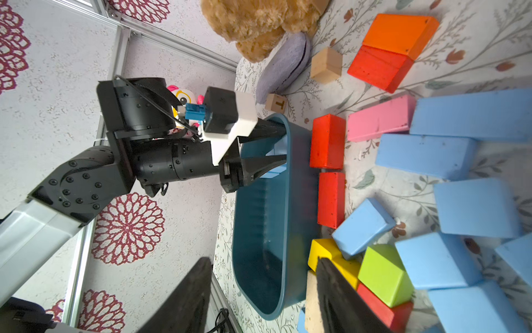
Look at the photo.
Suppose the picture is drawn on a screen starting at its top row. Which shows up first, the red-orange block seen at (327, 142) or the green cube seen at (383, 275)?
The red-orange block

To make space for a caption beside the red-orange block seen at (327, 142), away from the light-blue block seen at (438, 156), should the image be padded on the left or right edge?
Left

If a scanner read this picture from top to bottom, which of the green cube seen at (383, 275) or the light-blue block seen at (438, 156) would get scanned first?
The light-blue block

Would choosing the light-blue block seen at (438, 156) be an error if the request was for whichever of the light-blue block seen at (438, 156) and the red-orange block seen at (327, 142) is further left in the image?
Yes

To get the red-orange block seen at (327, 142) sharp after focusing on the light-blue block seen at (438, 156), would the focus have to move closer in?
No

